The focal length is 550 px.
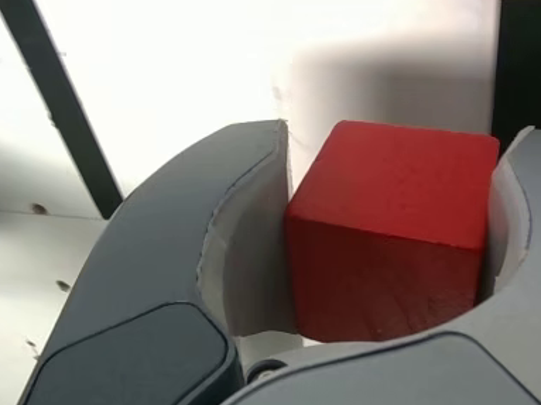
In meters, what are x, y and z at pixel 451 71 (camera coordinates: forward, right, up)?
(0.184, 0.062, 0.045)

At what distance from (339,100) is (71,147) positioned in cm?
13.6

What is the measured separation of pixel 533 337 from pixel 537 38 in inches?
5.43

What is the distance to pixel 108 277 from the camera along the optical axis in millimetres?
82

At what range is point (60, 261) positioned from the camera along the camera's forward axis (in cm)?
33.5

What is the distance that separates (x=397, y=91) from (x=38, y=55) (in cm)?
15.0

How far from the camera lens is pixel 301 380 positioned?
0.200 ft

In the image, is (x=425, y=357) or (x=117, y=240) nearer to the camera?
(x=425, y=357)

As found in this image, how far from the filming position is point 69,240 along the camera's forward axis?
31.7cm

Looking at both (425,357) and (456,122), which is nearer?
(425,357)

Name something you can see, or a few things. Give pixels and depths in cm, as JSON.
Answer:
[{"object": "tape strip", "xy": [40, 57], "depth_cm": 23.3}, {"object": "red cube", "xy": [391, 225], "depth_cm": 10.2}]

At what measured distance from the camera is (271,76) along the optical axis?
206 millimetres

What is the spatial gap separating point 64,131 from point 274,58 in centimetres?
11.6

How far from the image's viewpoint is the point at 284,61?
200 millimetres

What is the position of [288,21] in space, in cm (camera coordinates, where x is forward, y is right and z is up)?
(19.0, 0.7, 6.3)

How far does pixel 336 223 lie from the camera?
0.104 meters

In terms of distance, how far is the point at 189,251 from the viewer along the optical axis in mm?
83

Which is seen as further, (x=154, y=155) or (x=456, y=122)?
(x=154, y=155)
